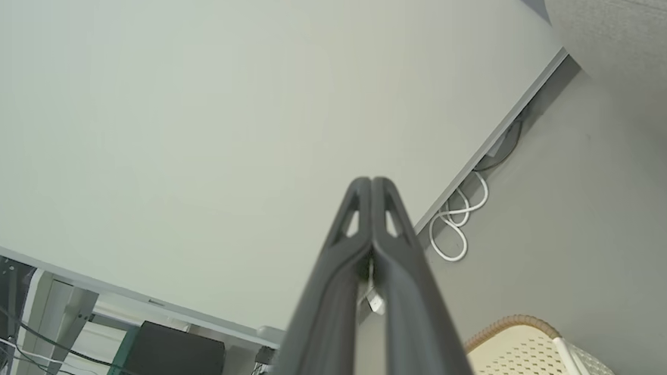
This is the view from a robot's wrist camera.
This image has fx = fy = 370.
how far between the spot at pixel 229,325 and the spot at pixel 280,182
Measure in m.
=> 0.441 m.
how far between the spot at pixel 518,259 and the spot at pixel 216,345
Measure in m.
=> 1.930 m.
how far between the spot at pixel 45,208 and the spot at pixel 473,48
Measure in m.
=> 0.861 m.
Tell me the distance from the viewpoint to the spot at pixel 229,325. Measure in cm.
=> 96.3 cm.
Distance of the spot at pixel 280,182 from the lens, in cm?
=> 74.8 cm.
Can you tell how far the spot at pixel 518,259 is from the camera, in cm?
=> 62.8 cm.
